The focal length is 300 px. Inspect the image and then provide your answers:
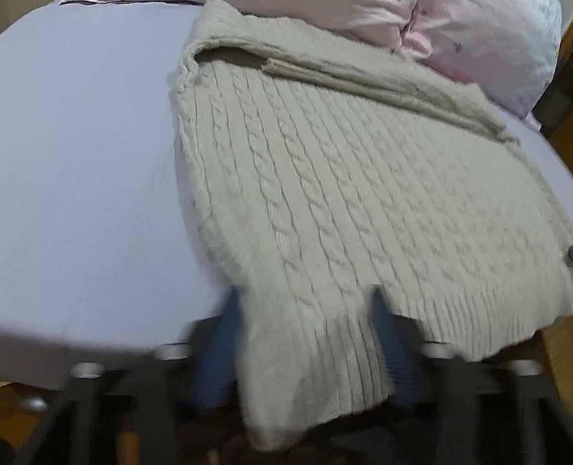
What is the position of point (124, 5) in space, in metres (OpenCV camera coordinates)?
(-0.228, -0.304, 0.283)

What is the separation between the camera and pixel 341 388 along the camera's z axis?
11.3 cm

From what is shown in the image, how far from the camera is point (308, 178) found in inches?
6.66

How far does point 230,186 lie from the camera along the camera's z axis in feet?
0.48

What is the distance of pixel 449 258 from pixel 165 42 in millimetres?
296

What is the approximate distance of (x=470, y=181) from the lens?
237mm

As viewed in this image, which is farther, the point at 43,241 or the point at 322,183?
the point at 322,183

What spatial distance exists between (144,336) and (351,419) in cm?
9.0

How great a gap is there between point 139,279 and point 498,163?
1.230 feet

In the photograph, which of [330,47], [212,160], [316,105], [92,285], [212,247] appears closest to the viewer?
[92,285]

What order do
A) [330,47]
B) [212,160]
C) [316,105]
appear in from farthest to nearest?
[330,47], [316,105], [212,160]

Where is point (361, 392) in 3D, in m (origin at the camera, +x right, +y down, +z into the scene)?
(0.031, 0.069, 0.114)

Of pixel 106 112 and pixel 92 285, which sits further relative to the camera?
pixel 106 112

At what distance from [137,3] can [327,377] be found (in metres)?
0.47

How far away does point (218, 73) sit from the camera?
21.2 cm

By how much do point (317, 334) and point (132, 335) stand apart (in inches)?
2.86

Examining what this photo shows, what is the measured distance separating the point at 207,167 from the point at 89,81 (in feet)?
0.44

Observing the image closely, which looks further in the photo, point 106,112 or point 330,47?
point 330,47

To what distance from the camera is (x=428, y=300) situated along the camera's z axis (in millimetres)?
146

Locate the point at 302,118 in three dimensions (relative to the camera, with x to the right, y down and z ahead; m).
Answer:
(0.011, -0.080, 0.205)

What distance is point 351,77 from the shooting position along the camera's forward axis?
25.6 centimetres

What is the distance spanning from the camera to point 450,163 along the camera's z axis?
24.1cm

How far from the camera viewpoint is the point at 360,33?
39.3cm
